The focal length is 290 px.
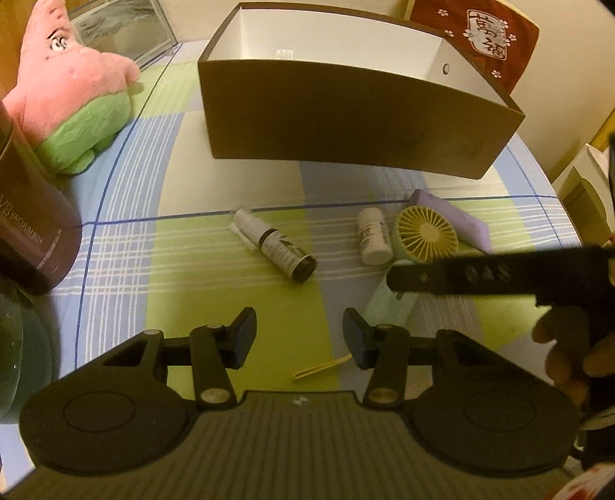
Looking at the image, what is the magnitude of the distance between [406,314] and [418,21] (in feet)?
1.527

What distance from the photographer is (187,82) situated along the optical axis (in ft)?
1.226

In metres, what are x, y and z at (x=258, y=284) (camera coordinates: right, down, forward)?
(-0.034, 0.033, 0.232)

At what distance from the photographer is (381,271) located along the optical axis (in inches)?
9.78

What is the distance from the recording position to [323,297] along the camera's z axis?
0.761 feet

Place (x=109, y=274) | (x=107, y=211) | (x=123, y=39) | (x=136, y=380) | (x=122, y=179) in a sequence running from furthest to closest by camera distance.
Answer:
(x=123, y=39) > (x=122, y=179) > (x=107, y=211) > (x=109, y=274) > (x=136, y=380)

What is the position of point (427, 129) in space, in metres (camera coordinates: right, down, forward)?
(0.130, -0.117, 0.256)

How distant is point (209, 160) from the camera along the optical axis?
294 mm

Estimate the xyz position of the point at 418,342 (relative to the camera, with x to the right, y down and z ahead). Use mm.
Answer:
(42, 35, 91)

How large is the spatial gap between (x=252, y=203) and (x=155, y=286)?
11.9cm

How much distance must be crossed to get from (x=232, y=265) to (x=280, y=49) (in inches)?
14.38

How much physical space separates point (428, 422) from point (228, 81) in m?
0.255

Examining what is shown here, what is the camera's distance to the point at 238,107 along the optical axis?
9.29 inches

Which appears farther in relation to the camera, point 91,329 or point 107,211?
point 107,211

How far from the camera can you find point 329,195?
284mm

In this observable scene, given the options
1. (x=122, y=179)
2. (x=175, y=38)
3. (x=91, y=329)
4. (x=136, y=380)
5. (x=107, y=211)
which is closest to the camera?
(x=136, y=380)

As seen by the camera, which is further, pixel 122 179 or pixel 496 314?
pixel 122 179

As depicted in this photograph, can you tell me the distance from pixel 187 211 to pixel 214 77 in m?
0.127

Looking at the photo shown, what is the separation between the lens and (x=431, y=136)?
26.4 centimetres

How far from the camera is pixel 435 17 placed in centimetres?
32.6

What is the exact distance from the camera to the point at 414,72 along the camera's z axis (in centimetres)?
41.7

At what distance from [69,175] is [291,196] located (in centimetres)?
28.4

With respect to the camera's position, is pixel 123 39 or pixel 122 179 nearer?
pixel 122 179
